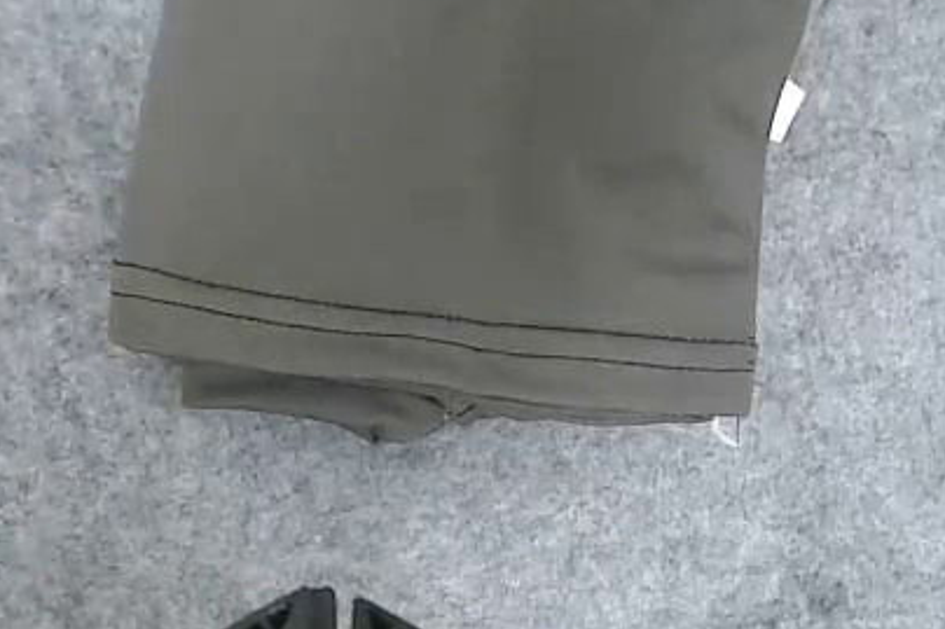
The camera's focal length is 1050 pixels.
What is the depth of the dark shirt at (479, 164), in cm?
24.7
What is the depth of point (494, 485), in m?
0.290
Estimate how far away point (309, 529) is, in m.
0.280
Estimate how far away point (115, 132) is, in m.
0.256
